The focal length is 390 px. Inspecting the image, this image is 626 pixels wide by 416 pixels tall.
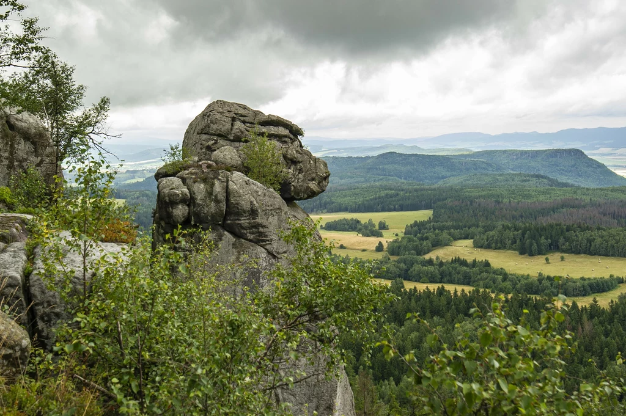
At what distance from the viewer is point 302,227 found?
13820 mm

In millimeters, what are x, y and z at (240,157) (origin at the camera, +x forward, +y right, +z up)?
(32781, -6038, 4229)

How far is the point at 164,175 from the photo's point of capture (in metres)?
30.7

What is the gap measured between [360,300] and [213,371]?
5341 millimetres

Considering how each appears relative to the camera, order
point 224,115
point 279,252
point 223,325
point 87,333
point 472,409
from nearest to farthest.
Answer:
point 472,409 → point 87,333 → point 223,325 → point 279,252 → point 224,115

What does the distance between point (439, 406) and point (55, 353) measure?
1536 centimetres

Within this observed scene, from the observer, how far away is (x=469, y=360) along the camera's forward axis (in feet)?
19.6

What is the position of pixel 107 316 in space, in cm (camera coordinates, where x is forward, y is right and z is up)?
(995, -519, -274)

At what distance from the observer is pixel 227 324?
921 cm

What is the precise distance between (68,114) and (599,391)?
4696 centimetres

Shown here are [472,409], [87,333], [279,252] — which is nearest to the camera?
[472,409]

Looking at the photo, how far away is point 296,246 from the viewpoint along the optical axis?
1408 centimetres

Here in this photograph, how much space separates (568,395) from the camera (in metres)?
6.54

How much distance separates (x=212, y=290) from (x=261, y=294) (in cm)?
162

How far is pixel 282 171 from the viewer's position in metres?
32.6

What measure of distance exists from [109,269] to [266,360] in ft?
15.6

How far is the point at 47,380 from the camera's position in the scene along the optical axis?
35.5 ft

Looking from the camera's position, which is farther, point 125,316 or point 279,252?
point 279,252

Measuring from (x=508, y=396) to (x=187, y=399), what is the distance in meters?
6.28

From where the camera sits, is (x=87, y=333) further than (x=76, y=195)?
No

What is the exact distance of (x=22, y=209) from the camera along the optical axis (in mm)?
24750

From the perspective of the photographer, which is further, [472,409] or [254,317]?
[254,317]

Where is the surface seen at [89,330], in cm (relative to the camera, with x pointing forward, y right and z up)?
(934, -530, -292)
